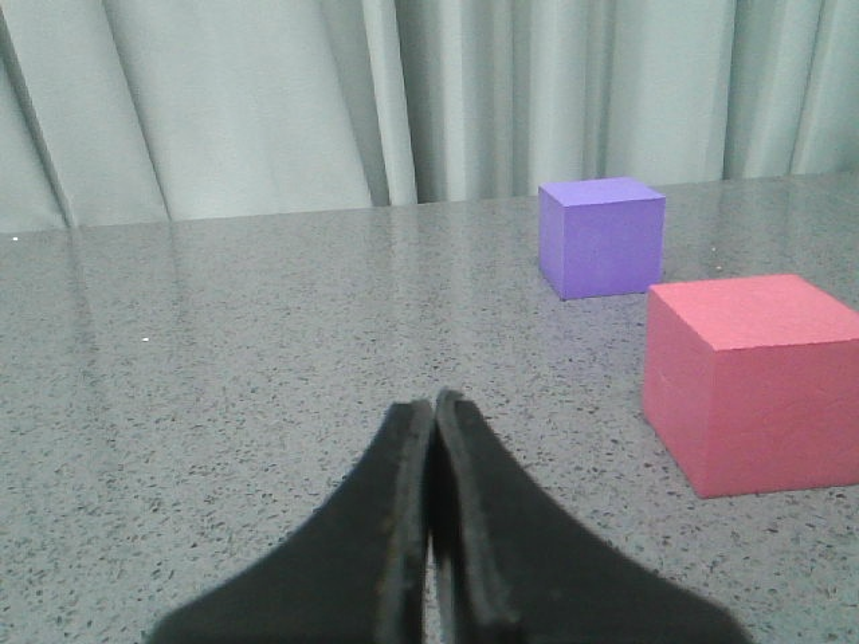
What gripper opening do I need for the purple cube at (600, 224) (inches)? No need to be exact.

About 3 in.

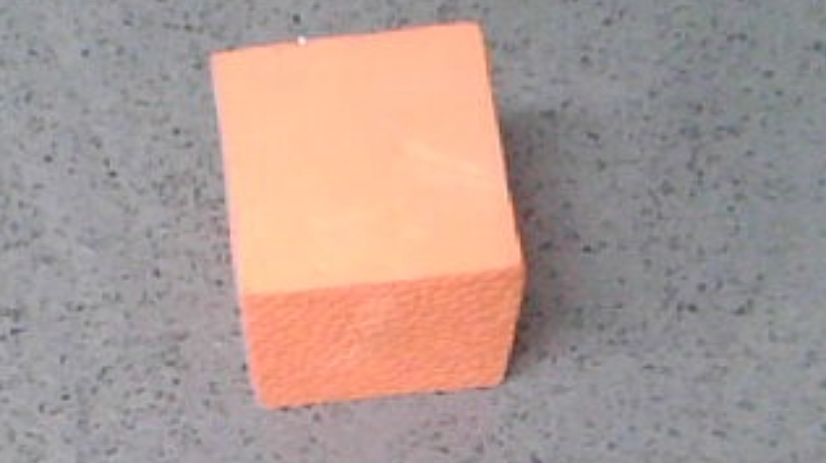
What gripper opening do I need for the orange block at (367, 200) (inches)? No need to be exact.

About 2 in.

